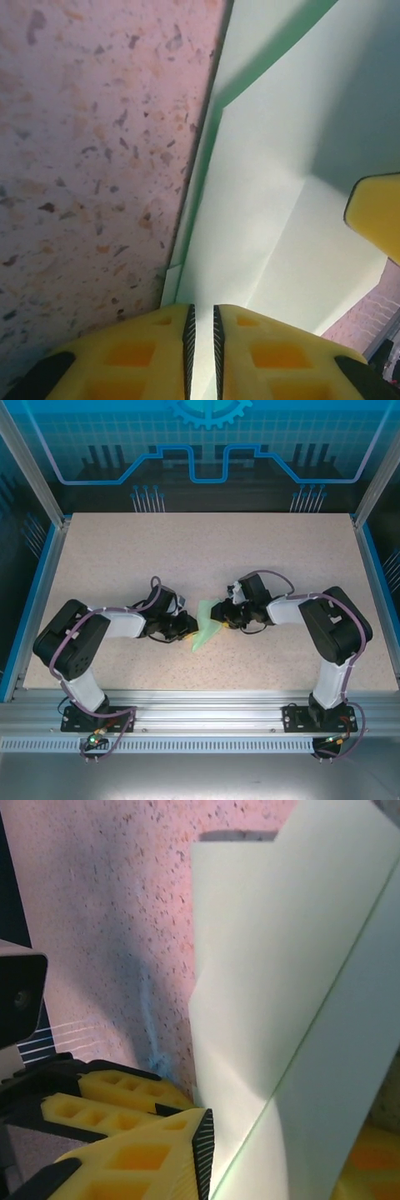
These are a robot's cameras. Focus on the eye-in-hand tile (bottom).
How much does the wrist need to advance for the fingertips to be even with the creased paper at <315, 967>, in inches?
0.2 in.
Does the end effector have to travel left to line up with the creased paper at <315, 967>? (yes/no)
No.
